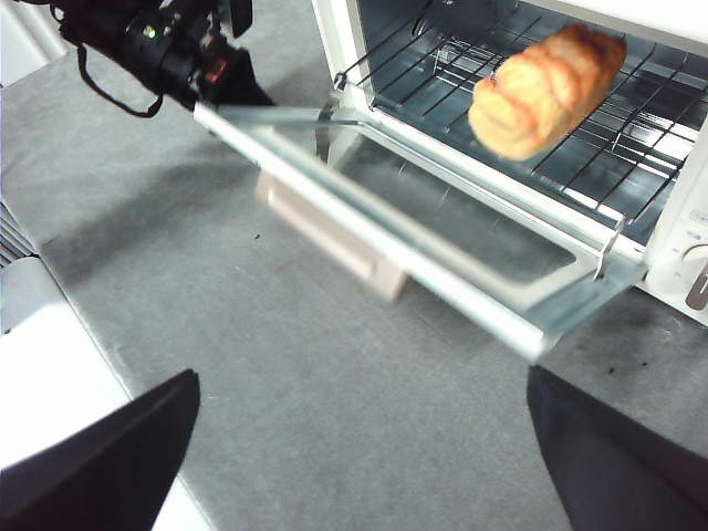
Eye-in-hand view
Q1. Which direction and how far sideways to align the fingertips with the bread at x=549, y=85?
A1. The TCP must translate sideways to align with the bread at x=549, y=85, by 11.4 cm right.

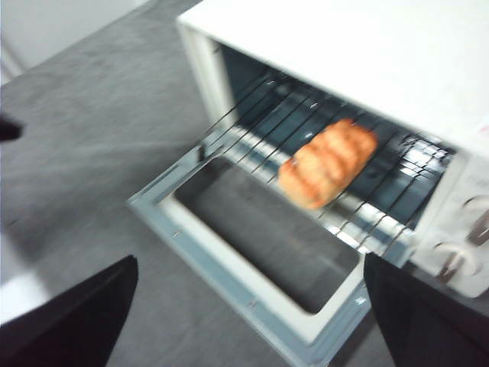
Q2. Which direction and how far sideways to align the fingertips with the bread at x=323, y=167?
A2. The TCP must translate sideways to align with the bread at x=323, y=167, by 6.7 cm right.

